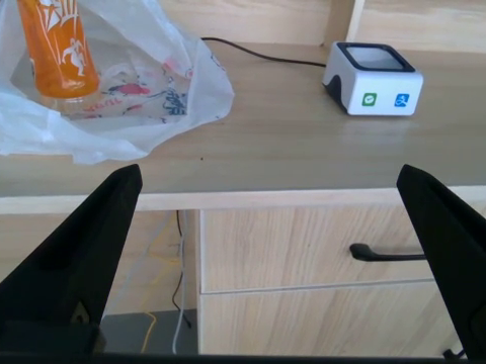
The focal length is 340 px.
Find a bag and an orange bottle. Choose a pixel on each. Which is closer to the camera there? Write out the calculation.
Bag: at (165, 87), depth ~ 45.0 cm
Orange bottle: at (67, 79), depth ~ 37.0 cm
Depths: 37.0 < 45.0
Closer: orange bottle
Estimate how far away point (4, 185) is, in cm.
28.1
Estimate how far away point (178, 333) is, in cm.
109.3
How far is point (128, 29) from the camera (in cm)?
45.7
